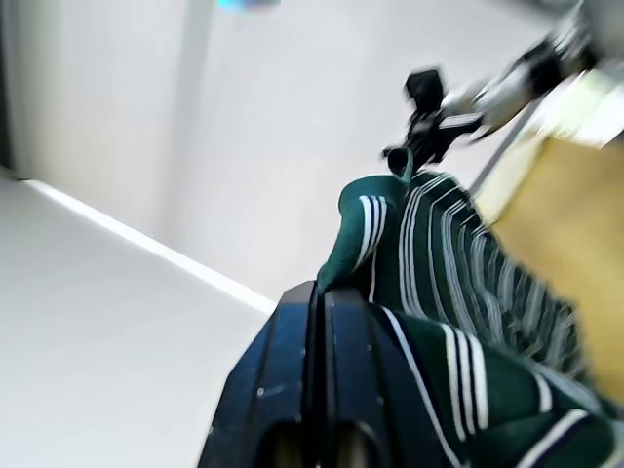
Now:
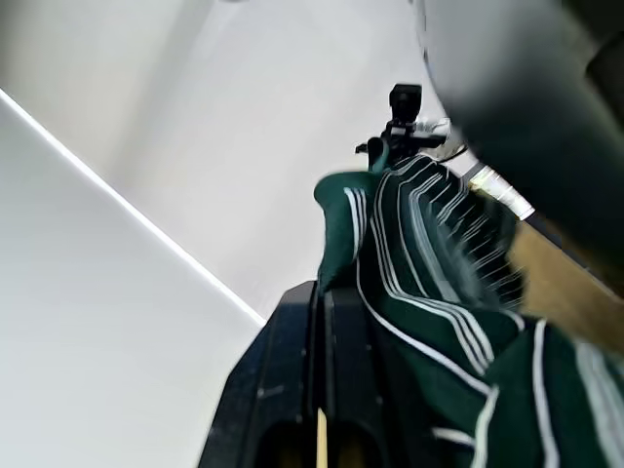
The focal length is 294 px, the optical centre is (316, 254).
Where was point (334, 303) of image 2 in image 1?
on the gripper
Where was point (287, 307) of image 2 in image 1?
on the gripper
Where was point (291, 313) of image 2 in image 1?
on the gripper
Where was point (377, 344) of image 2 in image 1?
on the gripper
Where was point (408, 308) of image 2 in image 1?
on the gripper
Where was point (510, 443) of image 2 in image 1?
on the gripper
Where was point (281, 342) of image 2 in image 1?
on the gripper
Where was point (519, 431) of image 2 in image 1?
on the gripper
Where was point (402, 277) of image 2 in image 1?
on the gripper
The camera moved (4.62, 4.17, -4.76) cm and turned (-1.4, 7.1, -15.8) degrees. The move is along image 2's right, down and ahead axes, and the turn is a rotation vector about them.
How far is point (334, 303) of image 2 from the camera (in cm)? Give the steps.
Match in image 1: it moves with the camera, so can't triangulate
Estimated depth ≈ 7.7 cm
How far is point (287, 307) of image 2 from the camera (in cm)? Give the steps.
Match in image 1: it moves with the camera, so can't triangulate
Estimated depth ≈ 7.6 cm
